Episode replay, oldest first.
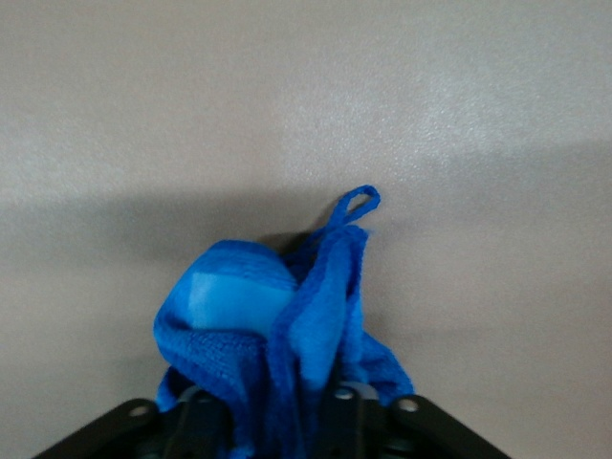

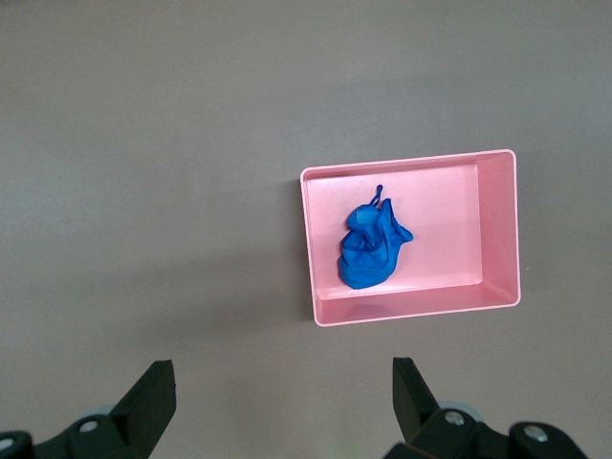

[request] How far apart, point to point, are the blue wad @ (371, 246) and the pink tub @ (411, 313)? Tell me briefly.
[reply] 126 millimetres or so.
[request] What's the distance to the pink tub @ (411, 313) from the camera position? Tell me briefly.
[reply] The camera is 582 millimetres from the pink tub @ (411, 313).
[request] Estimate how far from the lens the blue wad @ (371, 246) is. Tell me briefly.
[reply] That's 626 millimetres.
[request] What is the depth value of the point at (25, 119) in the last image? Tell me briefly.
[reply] About 612 millimetres from the camera.
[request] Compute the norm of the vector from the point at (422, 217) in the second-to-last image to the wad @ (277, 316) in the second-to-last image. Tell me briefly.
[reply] My estimate is 67 millimetres.
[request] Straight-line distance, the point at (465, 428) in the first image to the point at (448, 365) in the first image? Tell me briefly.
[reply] Best guess: 55 millimetres.
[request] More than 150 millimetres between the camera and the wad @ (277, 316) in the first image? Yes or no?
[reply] no
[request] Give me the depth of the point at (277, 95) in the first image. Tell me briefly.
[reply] I'd estimate 136 millimetres.
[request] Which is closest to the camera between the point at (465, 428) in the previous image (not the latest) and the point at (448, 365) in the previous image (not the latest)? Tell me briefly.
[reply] The point at (465, 428) in the previous image (not the latest) is nearer.
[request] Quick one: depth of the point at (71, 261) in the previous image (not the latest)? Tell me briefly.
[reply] About 147 millimetres.
